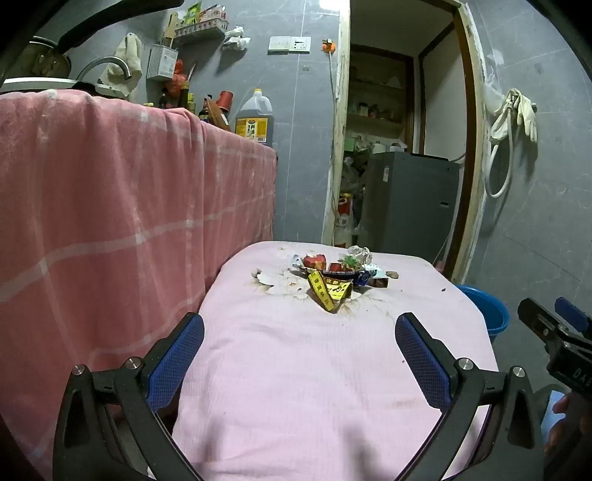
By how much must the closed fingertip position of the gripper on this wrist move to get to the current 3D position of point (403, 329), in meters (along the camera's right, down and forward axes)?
(0.052, 0.004, -0.033)

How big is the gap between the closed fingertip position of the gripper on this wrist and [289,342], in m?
0.129

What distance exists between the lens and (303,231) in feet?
3.044

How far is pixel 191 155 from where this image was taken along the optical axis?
232 millimetres

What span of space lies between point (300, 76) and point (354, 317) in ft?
2.910

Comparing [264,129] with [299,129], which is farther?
[299,129]

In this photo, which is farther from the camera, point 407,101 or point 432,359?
point 407,101

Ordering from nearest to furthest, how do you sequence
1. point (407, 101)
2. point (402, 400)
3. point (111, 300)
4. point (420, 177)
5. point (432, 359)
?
point (432, 359) < point (111, 300) < point (402, 400) < point (420, 177) < point (407, 101)

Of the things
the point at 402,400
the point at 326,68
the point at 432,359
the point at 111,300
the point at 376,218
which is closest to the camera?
the point at 432,359

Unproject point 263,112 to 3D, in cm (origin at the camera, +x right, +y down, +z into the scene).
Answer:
(-12.5, -50.1, 72.1)

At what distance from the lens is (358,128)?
1.894 metres

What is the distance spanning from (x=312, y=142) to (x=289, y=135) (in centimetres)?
9.1

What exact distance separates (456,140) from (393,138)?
33.55 inches

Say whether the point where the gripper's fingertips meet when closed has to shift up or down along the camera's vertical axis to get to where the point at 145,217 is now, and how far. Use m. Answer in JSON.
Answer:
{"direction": "up", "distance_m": 0.064}

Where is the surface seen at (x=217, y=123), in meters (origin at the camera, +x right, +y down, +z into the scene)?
(-0.268, -0.420, 0.639)

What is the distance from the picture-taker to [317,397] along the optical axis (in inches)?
6.88

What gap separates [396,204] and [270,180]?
0.833 m

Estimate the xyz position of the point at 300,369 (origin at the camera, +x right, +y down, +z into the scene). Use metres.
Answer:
(0.003, 0.122, 0.206)

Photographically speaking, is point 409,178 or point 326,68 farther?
point 409,178

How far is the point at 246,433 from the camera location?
0.135 meters

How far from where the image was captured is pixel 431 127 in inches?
58.22

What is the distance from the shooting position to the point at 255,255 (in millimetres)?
455

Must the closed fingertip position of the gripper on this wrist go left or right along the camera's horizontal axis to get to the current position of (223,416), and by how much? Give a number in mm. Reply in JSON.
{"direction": "left", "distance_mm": 63}

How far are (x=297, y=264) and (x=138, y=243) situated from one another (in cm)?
27.4

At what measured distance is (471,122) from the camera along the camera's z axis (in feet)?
2.455

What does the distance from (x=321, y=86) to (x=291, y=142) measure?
0.274 meters

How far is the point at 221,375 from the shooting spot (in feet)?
0.623
